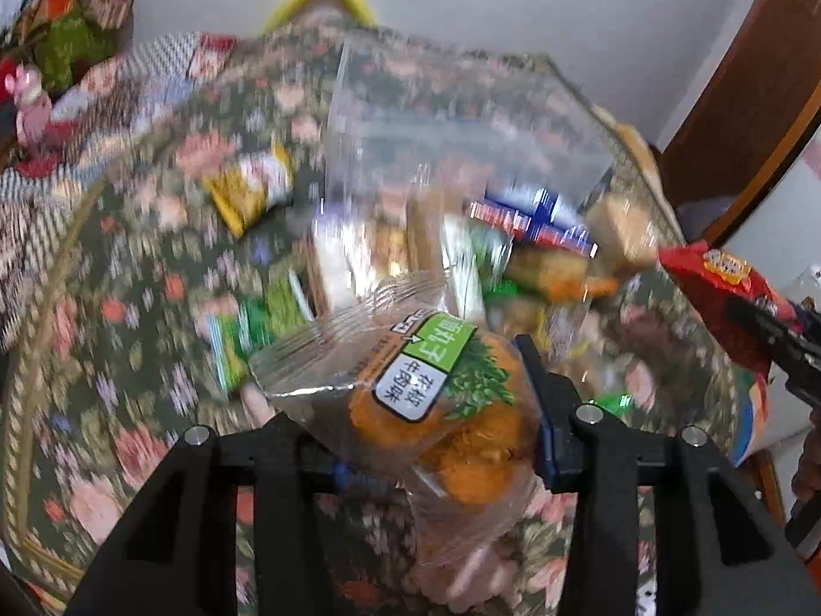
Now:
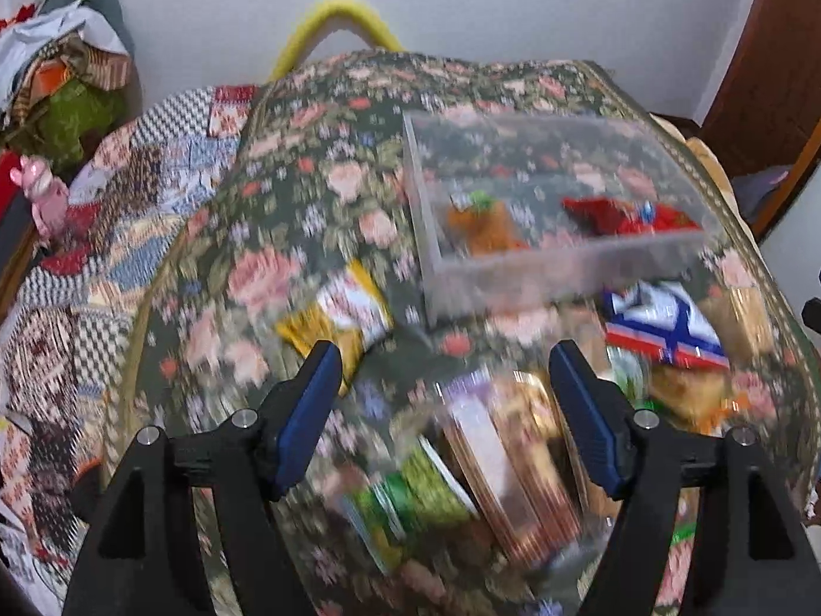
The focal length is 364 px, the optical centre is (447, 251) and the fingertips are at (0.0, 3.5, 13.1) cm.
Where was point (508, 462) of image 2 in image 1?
[346, 267]
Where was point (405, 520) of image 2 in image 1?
[254, 333]
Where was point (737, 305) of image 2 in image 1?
[613, 209]
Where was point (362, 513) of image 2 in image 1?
[222, 328]
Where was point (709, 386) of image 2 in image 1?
[570, 269]
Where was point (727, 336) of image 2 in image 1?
[600, 233]
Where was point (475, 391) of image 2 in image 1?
[335, 211]
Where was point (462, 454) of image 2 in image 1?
[310, 261]
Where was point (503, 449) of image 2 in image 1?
[345, 259]
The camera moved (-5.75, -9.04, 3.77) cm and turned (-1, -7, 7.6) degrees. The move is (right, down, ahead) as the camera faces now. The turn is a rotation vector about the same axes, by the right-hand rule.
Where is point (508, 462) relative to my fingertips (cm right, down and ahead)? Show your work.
Same point in image 1: (346, 267)
Lens distortion: too large to triangulate
Estimated depth ≈ 15.6 cm
Right of the camera ≈ 3.0 cm
Down from the camera ≈ 10.4 cm
From the fingertips = (right, down, depth) − fingertips = (3.0, 10.4, 15.6) − (0.0, 3.5, 13.1) = (3.0, 6.9, 2.5) cm
Between the fingers? no
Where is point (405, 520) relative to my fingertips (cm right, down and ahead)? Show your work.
Same point in image 1: (254, 333)
Lens distortion: too large to triangulate
Estimated depth ≈ 15.7 cm
Right of the camera ≈ -2.3 cm
Down from the camera ≈ 14.6 cm
From the fingertips = (right, down, depth) − fingertips = (-2.3, 14.6, 15.7) − (0.0, 3.5, 13.1) = (-2.3, 11.1, 2.6) cm
Between the fingers? no
